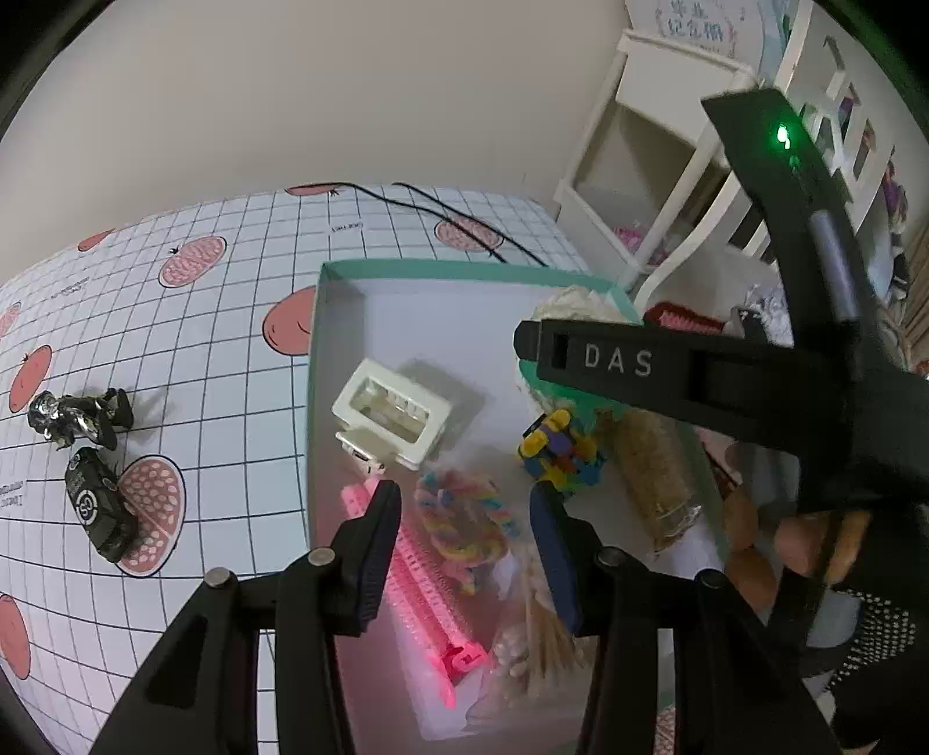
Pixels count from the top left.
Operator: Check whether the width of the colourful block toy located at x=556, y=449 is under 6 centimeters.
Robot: yep
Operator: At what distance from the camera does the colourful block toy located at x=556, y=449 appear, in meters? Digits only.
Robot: 0.163
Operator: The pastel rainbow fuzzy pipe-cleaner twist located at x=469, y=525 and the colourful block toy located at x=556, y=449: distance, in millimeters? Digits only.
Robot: 55
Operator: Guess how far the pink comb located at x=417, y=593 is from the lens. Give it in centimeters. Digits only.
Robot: 12.9
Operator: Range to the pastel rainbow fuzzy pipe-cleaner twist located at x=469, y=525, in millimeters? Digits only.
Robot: 141
